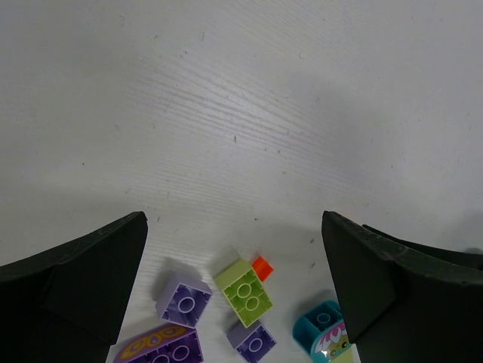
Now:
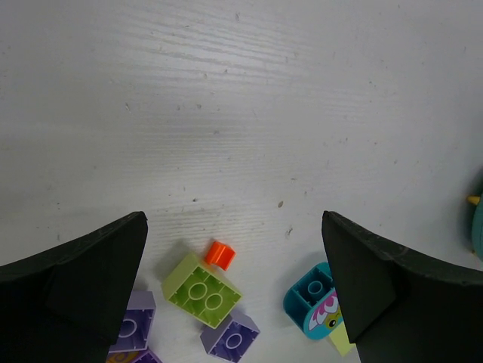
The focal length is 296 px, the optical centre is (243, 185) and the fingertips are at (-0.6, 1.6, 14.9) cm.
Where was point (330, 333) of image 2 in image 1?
[330, 361]
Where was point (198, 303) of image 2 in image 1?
[240, 301]
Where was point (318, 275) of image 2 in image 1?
[326, 309]
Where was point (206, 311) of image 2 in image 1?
[244, 310]
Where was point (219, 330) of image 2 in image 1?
[249, 330]
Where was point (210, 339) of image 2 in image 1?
[239, 338]
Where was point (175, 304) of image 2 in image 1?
[226, 296]
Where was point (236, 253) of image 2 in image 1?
[273, 270]
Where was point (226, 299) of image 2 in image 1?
[260, 305]
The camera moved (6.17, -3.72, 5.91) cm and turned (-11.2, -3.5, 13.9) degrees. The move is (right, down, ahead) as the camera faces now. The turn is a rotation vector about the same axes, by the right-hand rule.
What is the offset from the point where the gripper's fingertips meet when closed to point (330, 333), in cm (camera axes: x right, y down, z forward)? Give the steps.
Same point in image 1: (330, 361)
Lens distortion: small
With the camera's turn undone = (330, 361) rotated by (11.2, 3.5, -13.9) degrees = (373, 268)
Disparity in y = 268 − 333 = -65 px
Pixels from centre = 268 − 185 = 83 px
Depth = (focal length × move down − pixels from centre × move ahead) / disparity = (296 × (-3.72) − 83 × 5.91) / (-65) = (-1101.12 − 490.53) / (-65) = -1591.65 / (-65) = 24.5 cm
Right of the camera ≈ 7.3 cm
Down from the camera ≈ 12.4 cm
From the fingertips = (right, down, depth) − fingertips = (7.3, 12.4, 24.5) − (-0.6, 1.6, 14.9) = (7.9, 10.8, 9.6) cm
Between the fingers? no
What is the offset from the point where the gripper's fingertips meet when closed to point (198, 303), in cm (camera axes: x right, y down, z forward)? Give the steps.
Same point in image 1: (240, 301)
Lens distortion: small
With the camera's turn undone = (240, 301) rotated by (11.2, 3.5, -13.9) degrees = (277, 234)
Disparity in x = 277 − 198 = 79 px
Pixels from centre = 277 − 243 = 34 px
Depth = (focal length × move right − pixels from centre × move ahead) / disparity = (296 × 6.17 − 34 × 5.91) / 79 = (1826.32 − 200.94) / 79 = 1625.38 / 79 = 20.6 cm
Right of the camera = (x − centre x) × depth / focal length = (198 − 243) × 20.6 / 296 = -3.1 cm
Down from the camera = (y − centre y) × depth / focal length = (303 − 185) × 20.6 / 296 = 8.2 cm
From the fingertips = (right, down, depth) − fingertips = (-3.1, 8.2, 20.6) − (-0.6, 1.6, 14.9) = (-2.5, 6.6, 5.7) cm
Between the fingers? no
